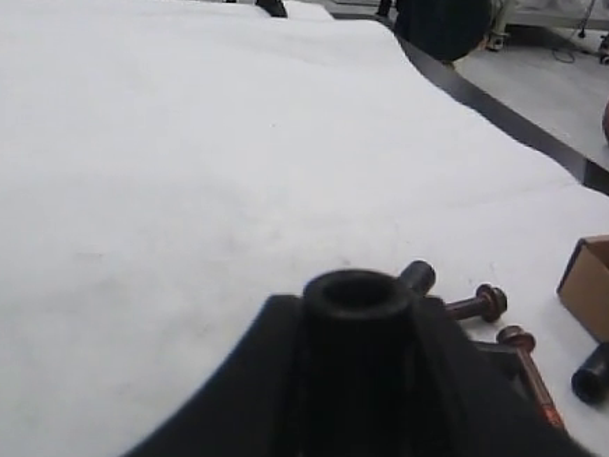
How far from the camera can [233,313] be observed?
0.343m

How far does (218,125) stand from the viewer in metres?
0.505

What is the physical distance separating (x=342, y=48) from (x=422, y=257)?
0.331 meters

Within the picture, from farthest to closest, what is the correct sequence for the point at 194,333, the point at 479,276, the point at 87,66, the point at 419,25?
the point at 419,25 → the point at 87,66 → the point at 479,276 → the point at 194,333

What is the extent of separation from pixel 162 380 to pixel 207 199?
0.144 metres

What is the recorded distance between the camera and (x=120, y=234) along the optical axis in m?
0.376

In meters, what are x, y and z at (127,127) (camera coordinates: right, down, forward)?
(-0.120, -0.069, 0.473)

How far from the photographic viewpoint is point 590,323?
38.4cm

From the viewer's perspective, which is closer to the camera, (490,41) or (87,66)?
(87,66)

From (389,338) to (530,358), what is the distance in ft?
0.849

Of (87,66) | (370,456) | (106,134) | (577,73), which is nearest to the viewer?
(370,456)

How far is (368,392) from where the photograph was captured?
108 mm

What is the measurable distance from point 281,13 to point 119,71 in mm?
261

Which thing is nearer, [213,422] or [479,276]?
[213,422]

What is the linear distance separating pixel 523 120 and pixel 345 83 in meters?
0.180

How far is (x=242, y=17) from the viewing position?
70.0 centimetres

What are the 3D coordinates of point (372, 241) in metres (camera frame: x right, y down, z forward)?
(0.041, 0.008, 0.420)

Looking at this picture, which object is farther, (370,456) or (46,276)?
(46,276)

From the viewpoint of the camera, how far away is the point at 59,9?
62.8 cm

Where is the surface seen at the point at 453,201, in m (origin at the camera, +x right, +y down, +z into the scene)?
(0.106, -0.019, 0.484)

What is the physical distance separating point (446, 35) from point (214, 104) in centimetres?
235.8

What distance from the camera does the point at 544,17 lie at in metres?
3.633

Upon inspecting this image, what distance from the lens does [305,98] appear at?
0.580 metres
